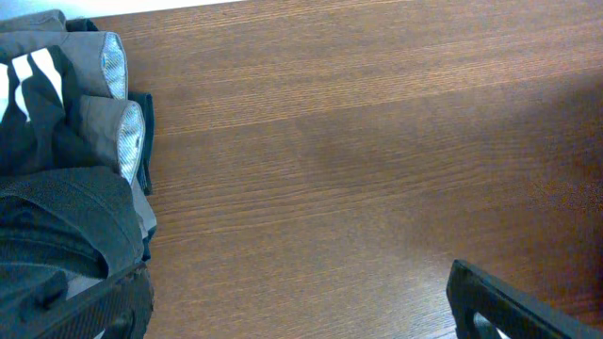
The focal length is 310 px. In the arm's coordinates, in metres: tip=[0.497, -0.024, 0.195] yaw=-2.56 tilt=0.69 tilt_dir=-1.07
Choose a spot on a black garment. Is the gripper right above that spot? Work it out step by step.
Black garment: at (42, 146)
Where the gripper would land: (286, 254)
Error right in the picture: about -0.173 m
Error up in the picture: about 0.074 m
Picture right, in the arm's axes = (cos(yaw), sin(yaw)) = (cos(-2.56), sin(-2.56)) = (-0.836, -0.549)
Picture up, in the arm's axes = (-sin(yaw), cos(yaw)) = (0.549, -0.836)
Move = error right * picture right + error up * picture up = -0.173 * (-0.836, -0.549) + 0.074 * (0.549, -0.836) = (0.185, 0.033) m
New position = tip + move = (0.497, -0.024) + (0.185, 0.033) = (0.682, 0.009) m
Distance to move = sqrt(0.185^2 + 0.033^2) = 0.188 m
Lined up (within 0.02 m)? 0.188 >= 0.02, so no
